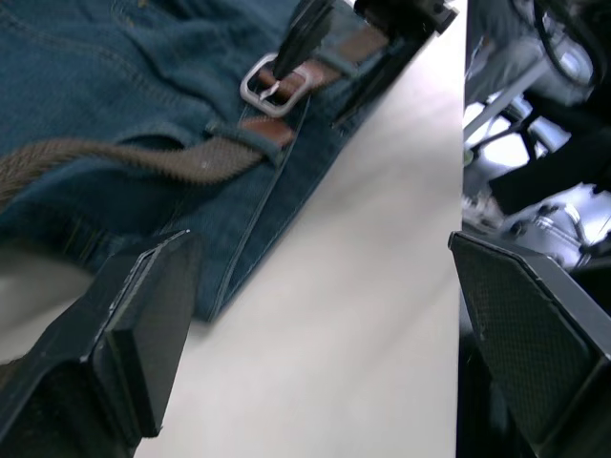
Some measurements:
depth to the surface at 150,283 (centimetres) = 6.7
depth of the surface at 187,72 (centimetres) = 26.3
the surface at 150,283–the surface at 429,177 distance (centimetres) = 30.5
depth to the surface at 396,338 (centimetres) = 22.6
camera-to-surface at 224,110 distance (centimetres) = 25.5
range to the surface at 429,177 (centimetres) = 33.3
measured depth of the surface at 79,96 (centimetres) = 21.5
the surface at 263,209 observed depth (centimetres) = 22.7
